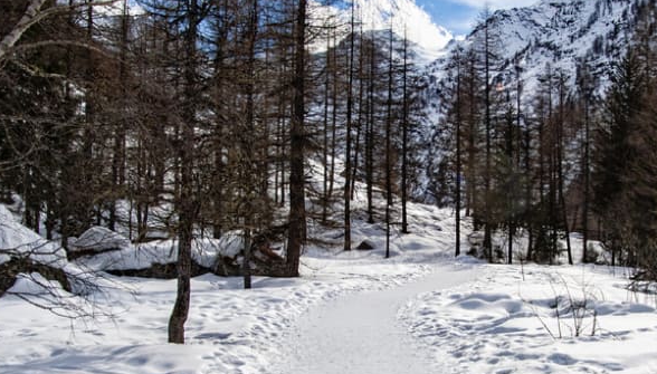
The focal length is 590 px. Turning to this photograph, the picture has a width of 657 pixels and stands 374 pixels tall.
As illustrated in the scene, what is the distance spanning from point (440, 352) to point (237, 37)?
634 cm

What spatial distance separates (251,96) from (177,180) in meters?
3.21

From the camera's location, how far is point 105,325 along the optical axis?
10970 millimetres

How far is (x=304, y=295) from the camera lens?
14.5m

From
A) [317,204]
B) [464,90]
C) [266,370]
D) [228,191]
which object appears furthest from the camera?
[464,90]

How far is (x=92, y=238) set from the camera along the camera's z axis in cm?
1917

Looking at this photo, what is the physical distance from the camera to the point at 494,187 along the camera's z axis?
1118 inches

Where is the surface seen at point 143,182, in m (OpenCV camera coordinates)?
(-1.99, -0.06, 7.03)

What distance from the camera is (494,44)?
31.6 m

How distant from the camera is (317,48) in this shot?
20.0m

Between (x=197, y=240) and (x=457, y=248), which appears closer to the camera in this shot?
(x=197, y=240)

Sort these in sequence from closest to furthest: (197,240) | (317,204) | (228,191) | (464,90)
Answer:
1. (197,240)
2. (228,191)
3. (317,204)
4. (464,90)

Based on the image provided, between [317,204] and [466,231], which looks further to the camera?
[466,231]

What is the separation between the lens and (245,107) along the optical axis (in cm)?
950

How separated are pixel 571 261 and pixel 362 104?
14948mm

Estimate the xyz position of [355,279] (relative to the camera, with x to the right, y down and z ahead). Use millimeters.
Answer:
(937, 2842, 18195)

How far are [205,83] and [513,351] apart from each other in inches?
223

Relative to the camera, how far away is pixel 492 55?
96.9 feet

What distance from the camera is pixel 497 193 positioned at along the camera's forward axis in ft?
92.5

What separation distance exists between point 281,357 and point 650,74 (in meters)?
30.4

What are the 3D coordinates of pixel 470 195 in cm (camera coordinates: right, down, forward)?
(848, 52, 3365)

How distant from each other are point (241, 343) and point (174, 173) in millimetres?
2802

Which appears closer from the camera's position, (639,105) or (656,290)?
(656,290)
